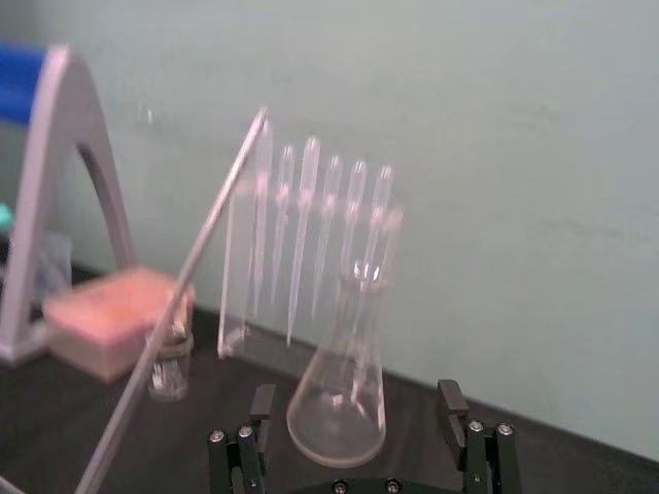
Could you estimate how far point (240,268) is from the camera?
Options: 66.8cm | 42.0cm
42.0cm
the depth at point (491,19)?
Options: 89.2cm | 54.5cm | 145.9cm | 33.4cm
54.5cm
So which is further, point (419,448) or point (435,83)?
Options: point (419,448) | point (435,83)
point (435,83)
